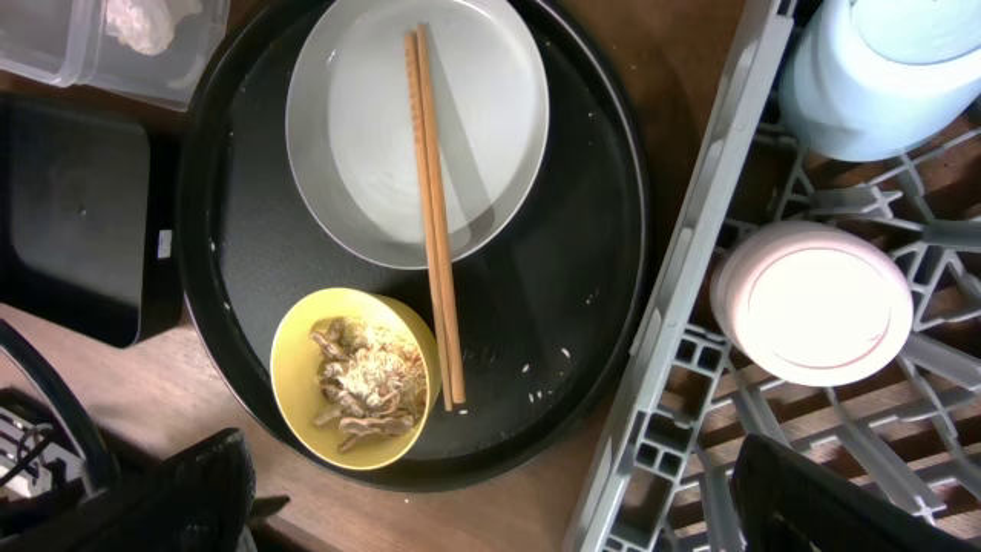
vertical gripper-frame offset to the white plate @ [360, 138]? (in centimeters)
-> Up: 1.4 centimeters.
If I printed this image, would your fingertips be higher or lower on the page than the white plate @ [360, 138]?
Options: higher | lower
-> lower
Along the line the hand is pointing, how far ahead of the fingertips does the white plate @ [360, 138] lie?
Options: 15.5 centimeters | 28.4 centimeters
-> 28.4 centimeters
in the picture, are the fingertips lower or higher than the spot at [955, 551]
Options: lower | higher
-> higher
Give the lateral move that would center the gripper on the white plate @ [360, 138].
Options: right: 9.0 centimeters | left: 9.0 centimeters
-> left: 9.0 centimeters
